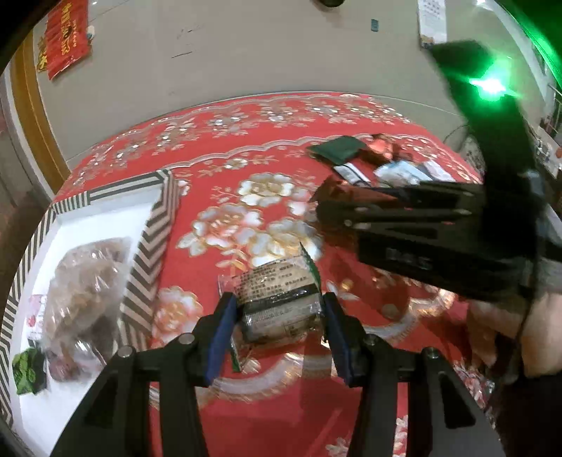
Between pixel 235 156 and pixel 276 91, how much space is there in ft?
1.280

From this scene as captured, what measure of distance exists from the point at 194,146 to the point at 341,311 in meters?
0.305

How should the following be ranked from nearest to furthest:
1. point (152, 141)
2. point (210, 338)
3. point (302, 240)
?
point (210, 338)
point (302, 240)
point (152, 141)

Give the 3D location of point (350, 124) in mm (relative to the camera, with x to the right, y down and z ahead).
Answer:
(135, -218, 340)

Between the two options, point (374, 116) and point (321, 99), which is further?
point (321, 99)

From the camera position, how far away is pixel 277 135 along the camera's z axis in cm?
30.1

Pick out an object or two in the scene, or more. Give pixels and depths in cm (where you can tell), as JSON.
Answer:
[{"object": "clear-wrapped snack", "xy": [278, 302]}, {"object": "striped box", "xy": [151, 239], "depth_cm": 14.1}]

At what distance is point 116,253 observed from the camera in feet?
0.463

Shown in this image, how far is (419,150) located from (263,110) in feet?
1.016

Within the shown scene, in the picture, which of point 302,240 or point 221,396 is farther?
point 302,240

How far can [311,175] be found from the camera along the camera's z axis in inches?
9.12

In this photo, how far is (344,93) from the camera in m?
0.506

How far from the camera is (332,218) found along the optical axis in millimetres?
151

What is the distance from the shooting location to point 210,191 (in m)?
0.218

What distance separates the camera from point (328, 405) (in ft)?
0.323

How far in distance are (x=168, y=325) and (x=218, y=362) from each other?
0.076m

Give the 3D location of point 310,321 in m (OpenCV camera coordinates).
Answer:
(0.018, 0.043, 0.111)

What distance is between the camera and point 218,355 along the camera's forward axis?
0.077 m
